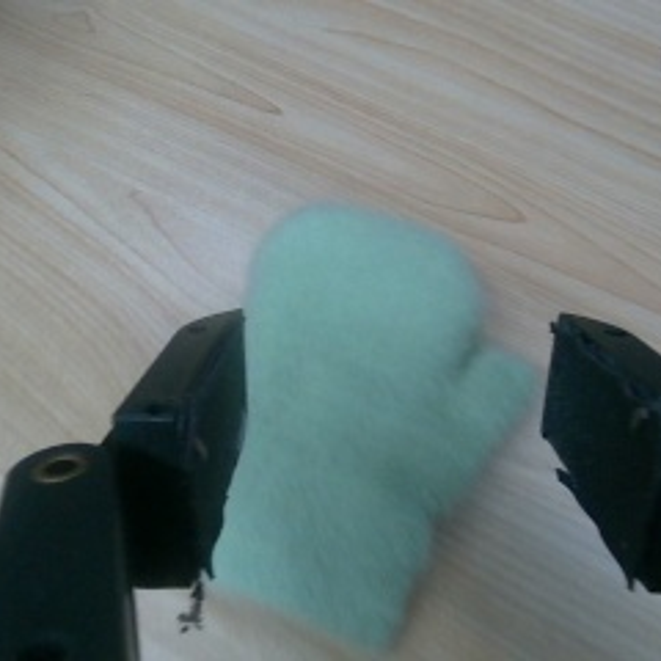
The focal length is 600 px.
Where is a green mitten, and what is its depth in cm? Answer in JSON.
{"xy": [389, 400], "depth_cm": 15.9}
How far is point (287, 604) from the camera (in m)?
0.14
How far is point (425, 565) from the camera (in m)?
0.16
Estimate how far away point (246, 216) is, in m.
0.21
